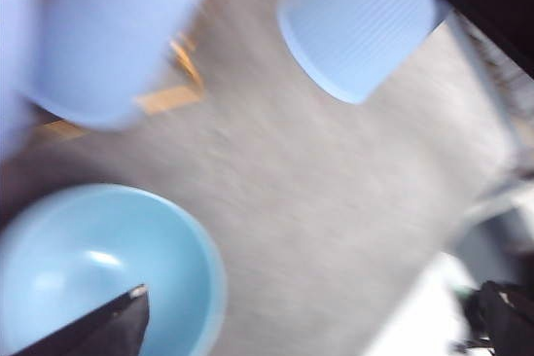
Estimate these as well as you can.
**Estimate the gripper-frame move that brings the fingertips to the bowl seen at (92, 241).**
left 13.8 centimetres; down 5.4 centimetres; forward 14.1 centimetres

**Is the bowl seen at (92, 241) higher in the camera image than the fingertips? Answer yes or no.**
yes

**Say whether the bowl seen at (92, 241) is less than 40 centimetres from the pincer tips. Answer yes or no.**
yes

